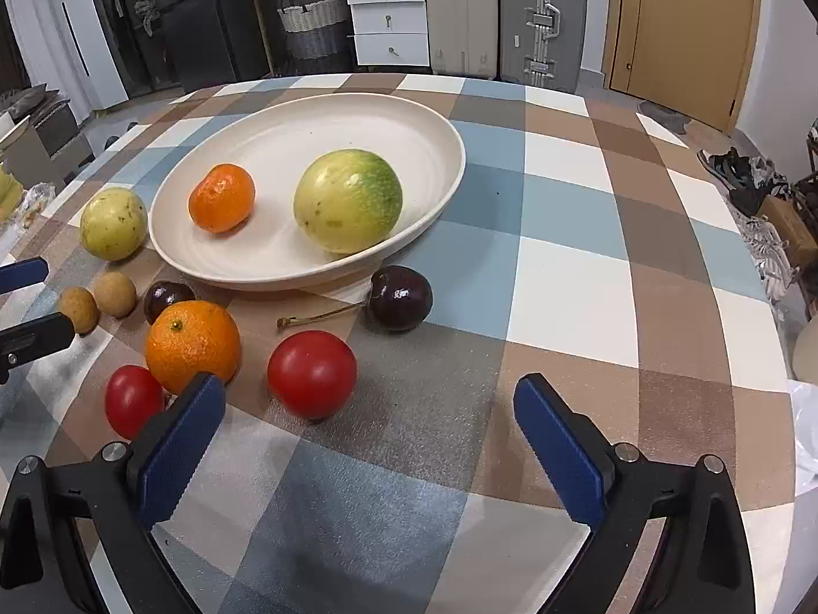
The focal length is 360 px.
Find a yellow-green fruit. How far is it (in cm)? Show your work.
Pixel: (348, 200)
Edge pixels: (310, 239), (387, 162)
Size in pixels = √((387 − 310)² + (239 − 162)²) = 109 px
Real size ≈ 4.8 cm
Distance from the camera = focal length × real size / size in pixels = 360 × 4.8 / 109 = 15.9 cm
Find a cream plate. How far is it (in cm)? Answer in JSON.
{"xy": [293, 132], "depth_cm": 27.1}
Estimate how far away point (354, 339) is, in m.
0.15
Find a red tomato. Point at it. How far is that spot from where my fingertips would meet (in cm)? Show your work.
Where the fingertips would meet: pixel (372, 378), depth ≈ 12.9 cm
Red tomato: pixel (312, 374), depth ≈ 11.4 cm
Ahead = object depth − fingertip depth = 11.4 − 12.9 = -1.5 cm
Right of the fingertips ≈ -2.0 cm
Down from the fingertips ≈ -0.6 cm
Straight-line distance = √(ahead² + right² + down²) = √((-1.5)² + (-2.0)² + (-0.6)²) = 2.6 cm
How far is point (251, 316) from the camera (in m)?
0.17
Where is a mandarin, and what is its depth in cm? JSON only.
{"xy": [222, 197], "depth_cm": 18.0}
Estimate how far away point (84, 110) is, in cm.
229.5
